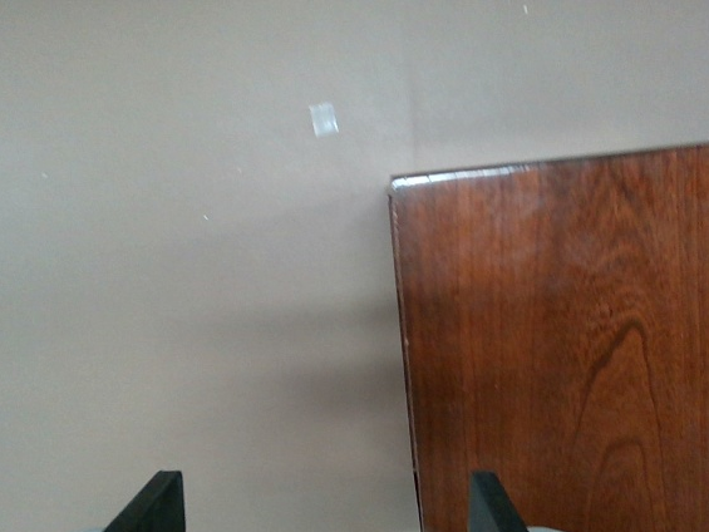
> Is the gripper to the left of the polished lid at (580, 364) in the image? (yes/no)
yes
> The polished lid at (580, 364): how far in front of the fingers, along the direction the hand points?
17.8 cm
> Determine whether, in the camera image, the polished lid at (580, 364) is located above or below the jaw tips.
above
